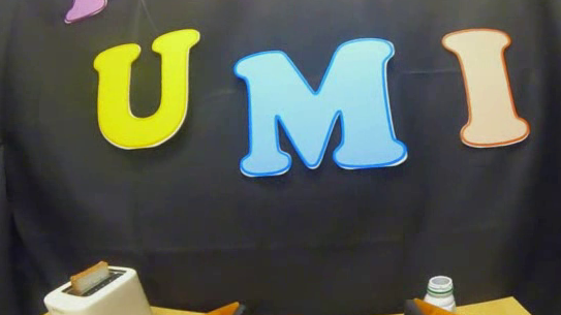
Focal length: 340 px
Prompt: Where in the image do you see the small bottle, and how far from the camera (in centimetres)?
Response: x=440, y=292, 39.3 centimetres

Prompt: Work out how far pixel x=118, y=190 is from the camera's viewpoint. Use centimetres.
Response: The depth of pixel x=118, y=190 is 76.3 centimetres.

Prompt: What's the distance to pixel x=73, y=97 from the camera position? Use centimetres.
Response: Measured from the camera, pixel x=73, y=97 is 79.2 centimetres away.

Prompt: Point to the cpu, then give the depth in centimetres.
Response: I can't find the cpu in this picture.

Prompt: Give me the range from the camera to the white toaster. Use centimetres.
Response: The distance from the camera to the white toaster comes out to 48.0 centimetres.

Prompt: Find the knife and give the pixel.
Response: I don't see any knife in this image.

